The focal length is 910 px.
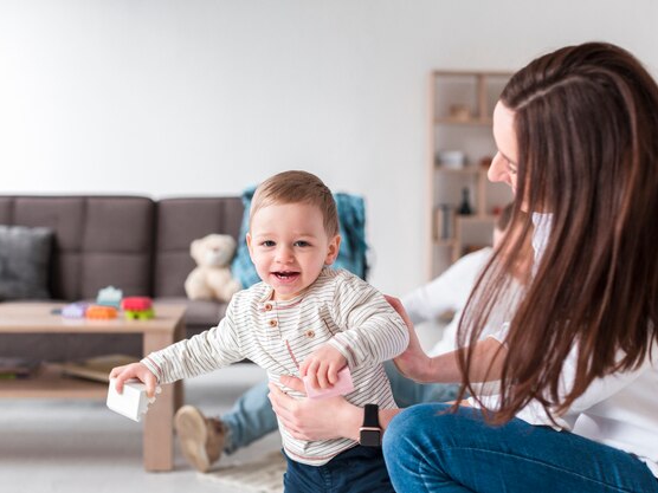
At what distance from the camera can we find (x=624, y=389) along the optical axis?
4.43ft

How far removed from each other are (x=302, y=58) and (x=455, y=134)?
1.15m

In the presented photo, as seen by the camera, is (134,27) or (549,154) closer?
(549,154)

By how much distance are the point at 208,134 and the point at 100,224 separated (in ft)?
5.24

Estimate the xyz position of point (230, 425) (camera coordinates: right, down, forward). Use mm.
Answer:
(-302, 546, 2781)

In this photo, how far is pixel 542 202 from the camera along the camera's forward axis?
118 cm

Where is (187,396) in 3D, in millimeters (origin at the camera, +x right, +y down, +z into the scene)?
(-617, 656, 3977)

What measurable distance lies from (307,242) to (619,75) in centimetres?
55

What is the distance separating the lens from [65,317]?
10.0ft

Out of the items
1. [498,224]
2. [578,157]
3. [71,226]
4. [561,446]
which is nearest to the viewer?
[578,157]

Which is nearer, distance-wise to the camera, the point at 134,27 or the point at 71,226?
the point at 71,226

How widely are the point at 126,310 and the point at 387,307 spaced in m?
1.83

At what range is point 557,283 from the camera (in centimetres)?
116

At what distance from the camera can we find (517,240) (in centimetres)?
116

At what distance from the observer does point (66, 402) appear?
3.77 m

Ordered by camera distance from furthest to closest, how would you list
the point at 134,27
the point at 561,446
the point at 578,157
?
the point at 134,27 > the point at 561,446 > the point at 578,157

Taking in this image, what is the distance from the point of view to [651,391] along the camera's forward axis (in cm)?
134

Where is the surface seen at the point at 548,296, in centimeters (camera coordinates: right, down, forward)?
(28, 6, 117)

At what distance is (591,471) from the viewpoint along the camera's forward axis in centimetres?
133

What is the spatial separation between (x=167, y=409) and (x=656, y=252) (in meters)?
2.01

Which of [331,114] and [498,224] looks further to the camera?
[331,114]

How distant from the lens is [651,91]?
1.13m

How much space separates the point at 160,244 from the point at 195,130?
5.15 ft
